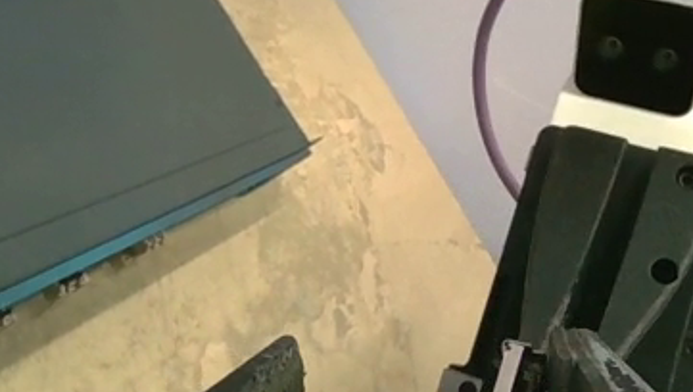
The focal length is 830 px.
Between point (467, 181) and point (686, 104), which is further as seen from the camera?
point (467, 181)

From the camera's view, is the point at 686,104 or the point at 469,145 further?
the point at 469,145

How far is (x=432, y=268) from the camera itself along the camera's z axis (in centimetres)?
66.1

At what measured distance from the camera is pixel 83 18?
0.400 m

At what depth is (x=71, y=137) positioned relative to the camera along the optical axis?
0.360 metres

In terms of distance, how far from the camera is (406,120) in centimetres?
76.2

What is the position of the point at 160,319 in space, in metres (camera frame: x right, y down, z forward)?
(-0.086, 0.059, 0.408)

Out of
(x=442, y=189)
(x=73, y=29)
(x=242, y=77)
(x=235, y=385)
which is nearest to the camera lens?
(x=235, y=385)

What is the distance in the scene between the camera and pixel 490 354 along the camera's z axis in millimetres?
259

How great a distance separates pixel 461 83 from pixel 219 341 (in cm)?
41.3

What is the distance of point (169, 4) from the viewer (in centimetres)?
46.3

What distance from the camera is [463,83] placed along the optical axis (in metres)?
0.765

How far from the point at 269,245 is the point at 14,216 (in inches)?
8.06

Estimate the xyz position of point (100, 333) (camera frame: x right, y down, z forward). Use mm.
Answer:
(-104, 60, 377)

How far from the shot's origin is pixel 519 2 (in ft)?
2.374

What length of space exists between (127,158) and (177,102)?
5.5 cm

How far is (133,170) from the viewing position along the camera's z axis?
0.378 m

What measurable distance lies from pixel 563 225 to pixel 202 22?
11.93 inches

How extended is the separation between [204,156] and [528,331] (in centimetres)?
25.3

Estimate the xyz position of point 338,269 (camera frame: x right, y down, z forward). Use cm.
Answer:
(-0.3, 4.9, 55.2)

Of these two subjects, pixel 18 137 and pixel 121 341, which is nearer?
pixel 18 137

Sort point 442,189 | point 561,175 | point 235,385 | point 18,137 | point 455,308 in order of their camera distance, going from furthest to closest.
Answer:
1. point 442,189
2. point 455,308
3. point 18,137
4. point 561,175
5. point 235,385

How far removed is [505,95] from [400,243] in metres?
0.201
